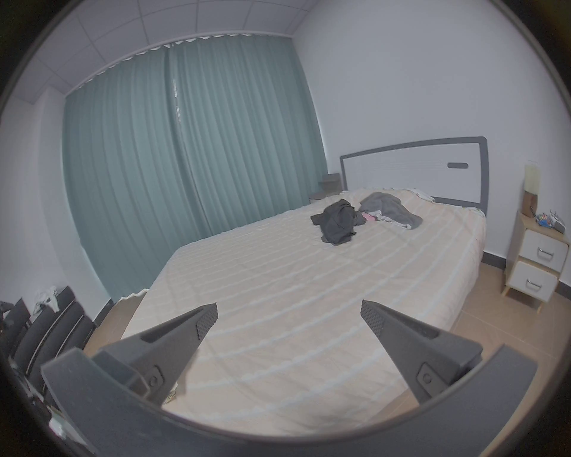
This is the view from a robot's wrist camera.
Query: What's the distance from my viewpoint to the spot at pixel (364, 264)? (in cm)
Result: Close to 52 cm.
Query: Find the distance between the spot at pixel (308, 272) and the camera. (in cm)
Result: Maybe 56 cm.
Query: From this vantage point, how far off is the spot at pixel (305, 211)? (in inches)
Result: 54 in.
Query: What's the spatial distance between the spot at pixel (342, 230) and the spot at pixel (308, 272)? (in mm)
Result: roughly 294 mm
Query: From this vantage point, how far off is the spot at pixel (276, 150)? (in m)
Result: 1.68 m or so.
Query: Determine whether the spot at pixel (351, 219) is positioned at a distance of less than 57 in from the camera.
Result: Yes.
